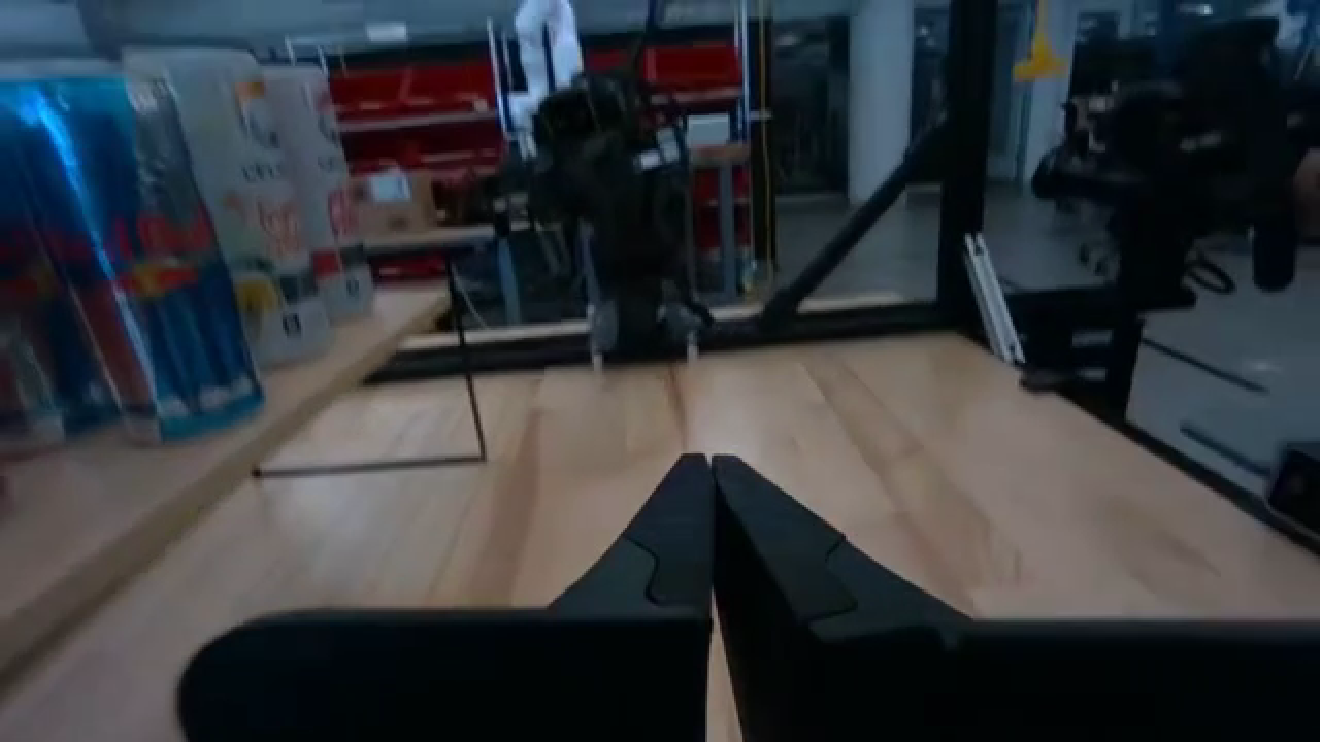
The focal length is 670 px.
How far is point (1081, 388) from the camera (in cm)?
58.6
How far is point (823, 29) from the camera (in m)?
4.658
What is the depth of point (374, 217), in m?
2.685
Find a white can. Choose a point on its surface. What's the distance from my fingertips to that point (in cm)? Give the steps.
Where the fingertips would meet: pixel (726, 494), depth ≈ 11.0 cm
White can: pixel (295, 83), depth ≈ 38.3 cm
Forward = object depth − fingertip depth = 38.3 − 11.0 = 27.3 cm
Right of the fingertips ≈ -22.3 cm
Down from the fingertips ≈ -19.0 cm
Total distance = √(forward² + right² + down²) = √(27.3² + (-22.3)² + (-19.0)²) = 40.0 cm
